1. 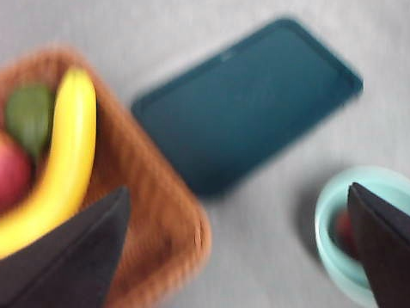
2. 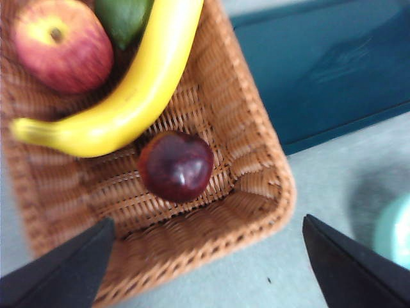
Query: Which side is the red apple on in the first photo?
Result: Right
